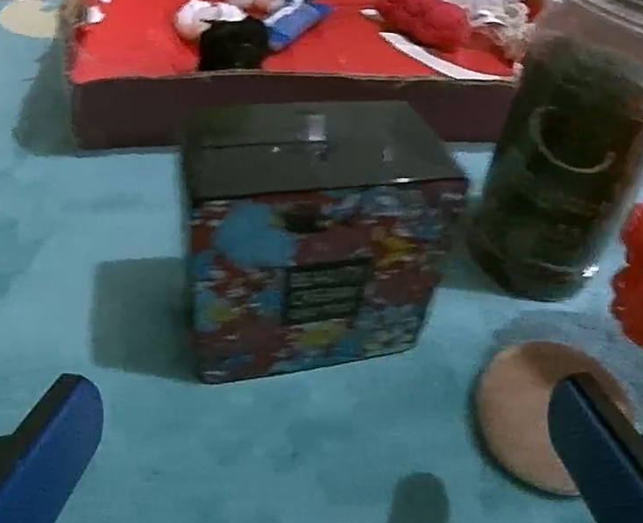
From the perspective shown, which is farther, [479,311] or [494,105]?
[494,105]

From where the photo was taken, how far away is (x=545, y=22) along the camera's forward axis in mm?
149

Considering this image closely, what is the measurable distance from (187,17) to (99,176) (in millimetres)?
143

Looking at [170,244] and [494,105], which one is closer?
[170,244]

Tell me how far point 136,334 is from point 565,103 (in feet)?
0.493

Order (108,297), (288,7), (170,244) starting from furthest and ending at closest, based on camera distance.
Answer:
(288,7) → (170,244) → (108,297)

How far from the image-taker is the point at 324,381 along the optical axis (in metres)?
0.159

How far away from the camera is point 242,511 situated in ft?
0.416

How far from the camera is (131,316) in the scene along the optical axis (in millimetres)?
166

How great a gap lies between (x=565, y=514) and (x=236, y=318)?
108 mm

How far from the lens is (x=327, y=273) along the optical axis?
0.438 ft

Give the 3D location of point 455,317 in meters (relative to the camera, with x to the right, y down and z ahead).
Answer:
(0.046, 0.020, 0.183)

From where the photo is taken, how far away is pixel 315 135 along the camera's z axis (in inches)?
5.16

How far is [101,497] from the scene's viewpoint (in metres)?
0.123

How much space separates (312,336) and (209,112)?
6.6cm

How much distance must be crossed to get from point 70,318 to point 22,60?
0.707 feet

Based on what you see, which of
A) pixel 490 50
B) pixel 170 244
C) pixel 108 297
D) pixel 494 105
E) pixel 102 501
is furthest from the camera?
pixel 490 50

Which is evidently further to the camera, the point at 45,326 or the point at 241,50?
the point at 241,50

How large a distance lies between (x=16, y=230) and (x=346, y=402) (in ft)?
0.450

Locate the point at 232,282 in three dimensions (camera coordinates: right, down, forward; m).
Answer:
(-0.021, 0.005, 0.127)

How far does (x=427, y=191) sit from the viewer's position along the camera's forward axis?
125 mm

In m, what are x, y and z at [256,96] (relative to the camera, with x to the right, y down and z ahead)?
(-0.027, -0.068, 0.216)

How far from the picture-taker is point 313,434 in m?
0.146
